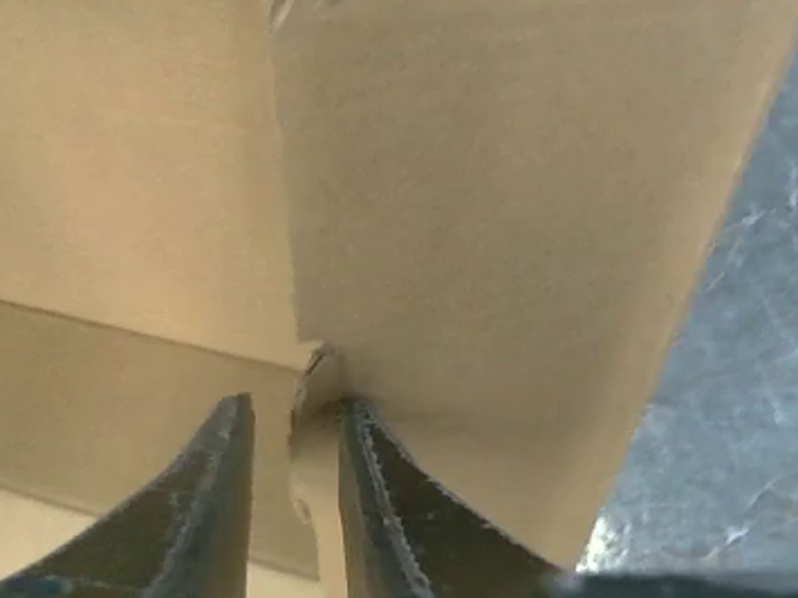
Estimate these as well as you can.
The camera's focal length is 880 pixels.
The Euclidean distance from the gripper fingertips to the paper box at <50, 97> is 10.8cm.
